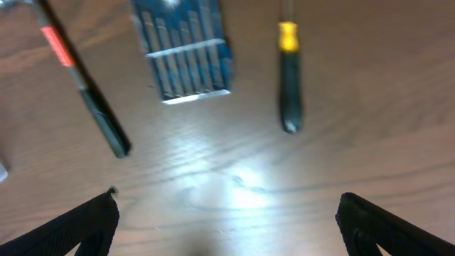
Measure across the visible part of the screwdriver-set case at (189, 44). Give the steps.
Real size ≈ 7.2 cm
Edges: (146, 53), (225, 38)
Size in pixels = √((225 - 146)² + (53 - 38)²) = 80 px
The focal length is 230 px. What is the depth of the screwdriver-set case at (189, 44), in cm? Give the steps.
Depth = focal length · real size / size in pixels = 230 · 7.2 / 80 = 20.7 cm
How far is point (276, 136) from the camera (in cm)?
24.0
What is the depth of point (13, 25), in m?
0.212
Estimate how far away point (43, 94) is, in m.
0.237
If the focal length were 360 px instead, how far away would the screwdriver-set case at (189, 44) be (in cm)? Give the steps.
Depth = focal length · real size / size in pixels = 360 · 7.2 / 80 = 32.4 cm
